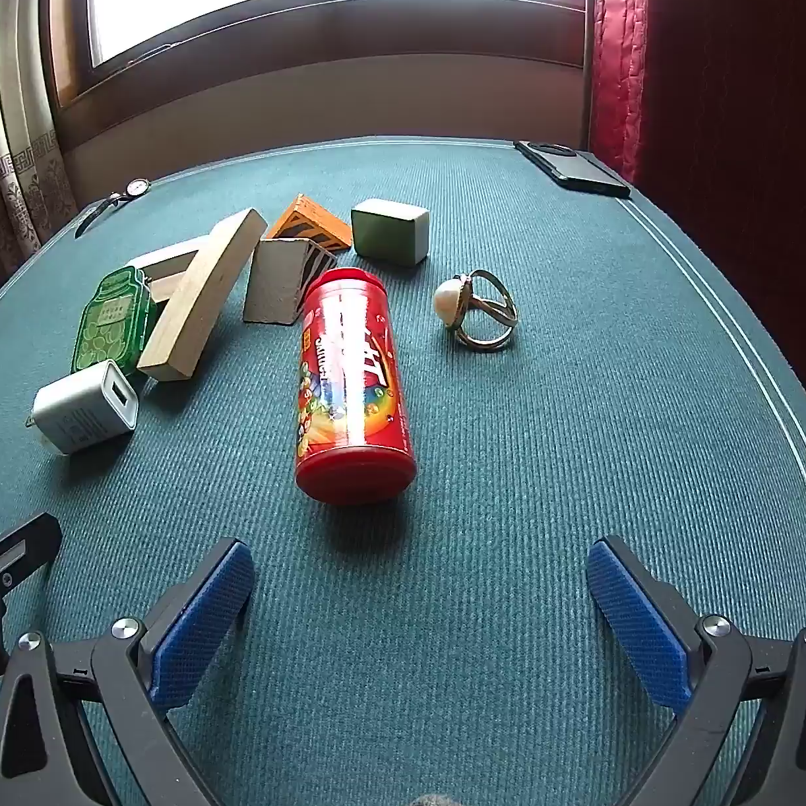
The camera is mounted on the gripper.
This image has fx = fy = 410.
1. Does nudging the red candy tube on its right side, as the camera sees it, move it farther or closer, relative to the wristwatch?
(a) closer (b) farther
a
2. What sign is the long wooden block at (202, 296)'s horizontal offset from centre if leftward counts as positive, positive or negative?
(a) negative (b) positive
b
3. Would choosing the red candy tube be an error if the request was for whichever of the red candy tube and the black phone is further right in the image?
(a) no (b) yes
b
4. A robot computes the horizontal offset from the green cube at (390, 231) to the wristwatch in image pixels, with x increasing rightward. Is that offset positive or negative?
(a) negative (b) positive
a
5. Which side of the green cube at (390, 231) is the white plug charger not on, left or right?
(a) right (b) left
a
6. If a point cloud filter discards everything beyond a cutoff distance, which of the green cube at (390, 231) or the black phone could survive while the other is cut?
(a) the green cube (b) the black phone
a
